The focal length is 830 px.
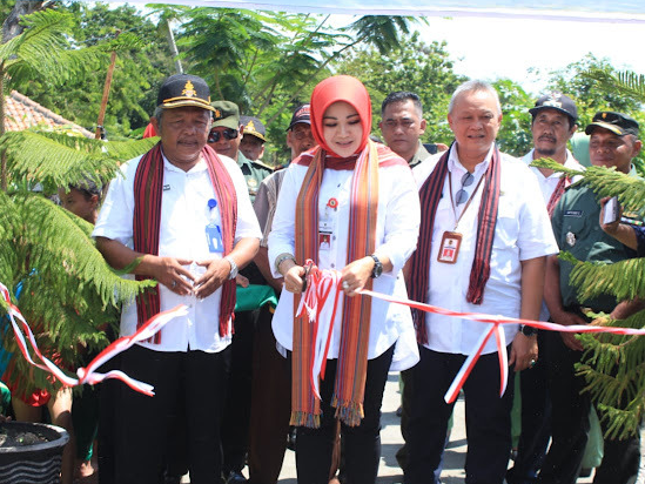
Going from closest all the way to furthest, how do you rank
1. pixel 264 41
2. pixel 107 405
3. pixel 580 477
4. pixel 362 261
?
pixel 362 261 → pixel 107 405 → pixel 580 477 → pixel 264 41

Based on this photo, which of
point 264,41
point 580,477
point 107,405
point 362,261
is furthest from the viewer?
point 264,41

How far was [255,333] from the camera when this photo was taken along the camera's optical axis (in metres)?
4.89

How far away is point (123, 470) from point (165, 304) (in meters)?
0.82

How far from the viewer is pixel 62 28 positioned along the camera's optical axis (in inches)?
155

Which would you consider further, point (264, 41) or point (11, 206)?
point (264, 41)

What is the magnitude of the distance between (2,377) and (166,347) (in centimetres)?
91

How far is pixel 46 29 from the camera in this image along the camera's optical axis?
3900mm

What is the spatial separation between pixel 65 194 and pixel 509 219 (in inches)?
99.9

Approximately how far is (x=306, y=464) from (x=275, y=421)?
823 mm

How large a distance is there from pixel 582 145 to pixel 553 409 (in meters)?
3.18

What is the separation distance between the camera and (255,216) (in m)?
4.21

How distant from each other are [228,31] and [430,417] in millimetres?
8079

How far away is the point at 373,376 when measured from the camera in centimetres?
388

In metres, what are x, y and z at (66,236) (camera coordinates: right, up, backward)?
(-1.14, 0.02, -3.68)

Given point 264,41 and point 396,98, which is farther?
point 264,41

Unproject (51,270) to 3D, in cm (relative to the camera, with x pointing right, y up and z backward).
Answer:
(-121, -13, -371)

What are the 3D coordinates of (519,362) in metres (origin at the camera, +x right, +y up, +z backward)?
(0.97, -0.59, -4.06)

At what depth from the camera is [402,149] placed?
5.51m

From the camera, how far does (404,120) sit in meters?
5.46

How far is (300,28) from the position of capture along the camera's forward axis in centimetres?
1196

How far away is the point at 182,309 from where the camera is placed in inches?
136
